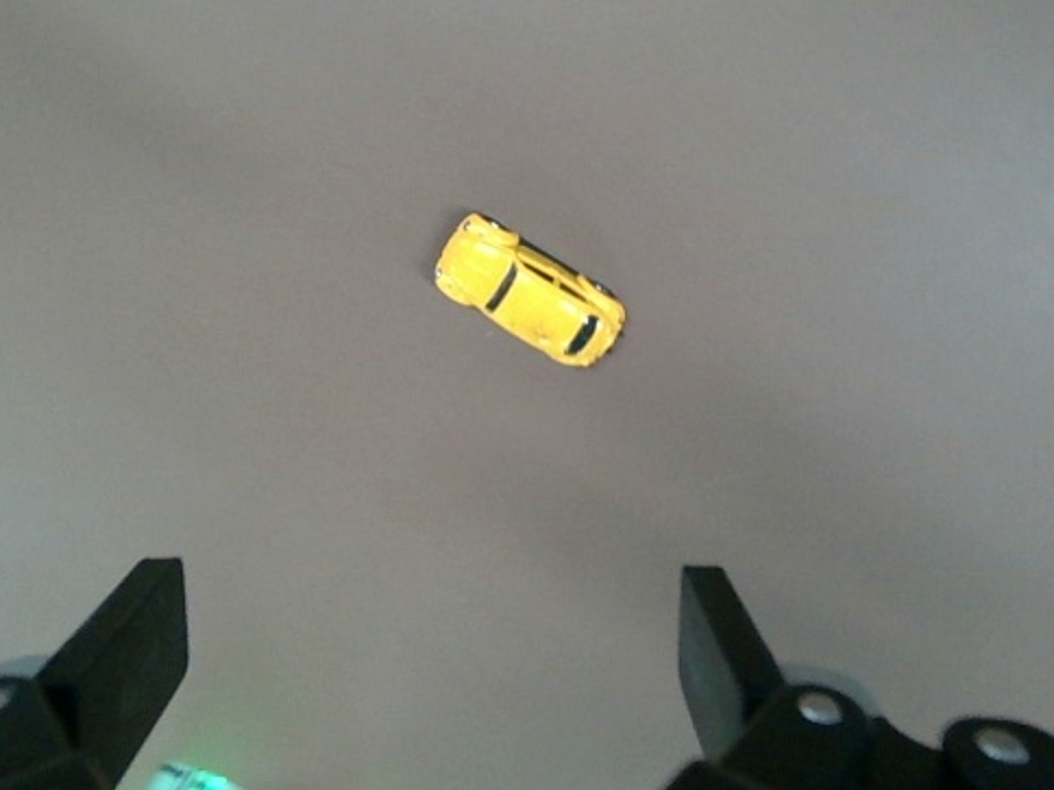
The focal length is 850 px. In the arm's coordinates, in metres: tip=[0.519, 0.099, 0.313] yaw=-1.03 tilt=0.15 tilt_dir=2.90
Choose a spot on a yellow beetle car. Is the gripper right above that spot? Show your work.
Yellow beetle car: at (493, 270)
Spot straight below the gripper: (526, 272)
Gap right in the image ≈ -0.017 m
Gap up in the image ≈ 0.000 m
Image right, in the arm's axes = (cos(yaw), sin(yaw)) = (cos(-1.03), sin(-1.03)) = (0.515, -0.857)
Image up, in the arm's axes = (-sin(yaw), cos(yaw)) = (0.857, 0.515)
Move = gap right × image right + gap up × image up = -0.017 × (0.515, -0.857) + 0.000 × (0.857, 0.515) = (-0.009, 0.015) m
New position = tip + move = (0.519, 0.099) + (-0.009, 0.015) = (0.510, 0.114) m
Distance to move = √((-0.009)² + 0.015²) = 0.017 m
Lined up (within 0.02 m)? 0.017 < 0.02, so yes
